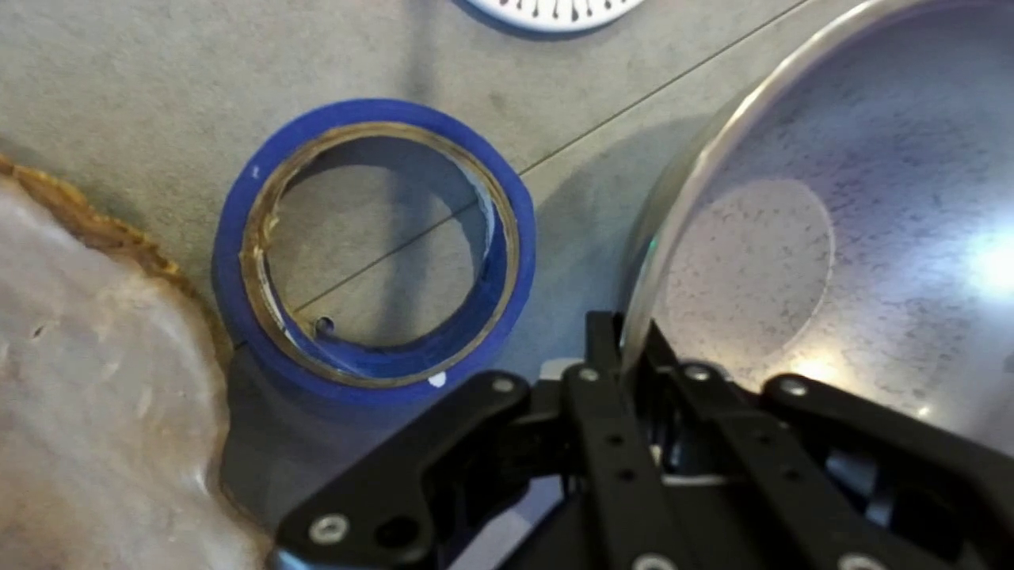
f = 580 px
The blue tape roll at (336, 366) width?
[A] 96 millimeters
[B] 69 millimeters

[A]

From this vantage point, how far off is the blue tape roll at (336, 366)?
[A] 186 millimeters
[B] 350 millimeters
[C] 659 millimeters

[A]

